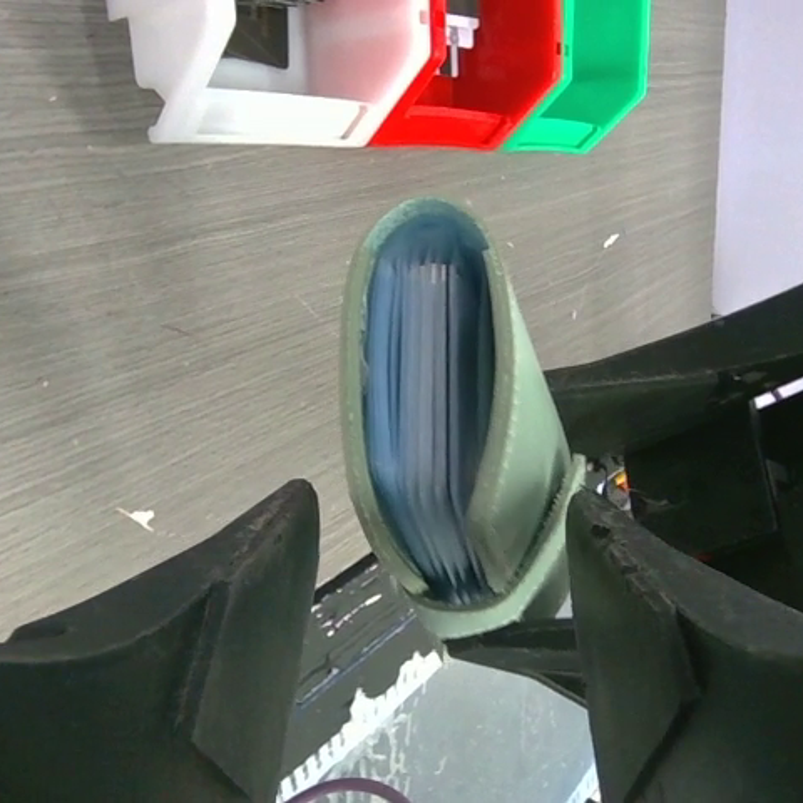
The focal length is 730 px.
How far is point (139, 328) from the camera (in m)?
0.34
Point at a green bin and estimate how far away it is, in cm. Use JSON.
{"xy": [599, 91], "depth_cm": 53.6}
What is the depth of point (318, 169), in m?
0.40
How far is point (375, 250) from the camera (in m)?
0.14
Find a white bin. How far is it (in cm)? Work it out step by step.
Position in the image: (240, 101)
Edges: (136, 73), (415, 73)
Span in the image = 415 - 136 = 279 px
Real span ≈ 12.6 cm
Distance = focal length * real span / span in the image = 730 * 12.6 / 279 = 33.0 cm
